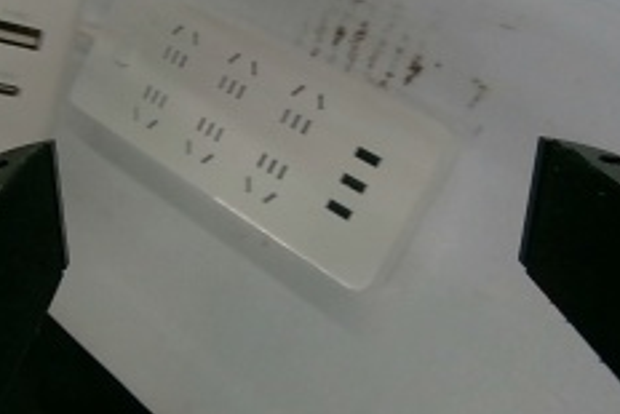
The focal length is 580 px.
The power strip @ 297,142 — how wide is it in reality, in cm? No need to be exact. 9 cm
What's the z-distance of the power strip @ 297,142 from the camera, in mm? 282 mm
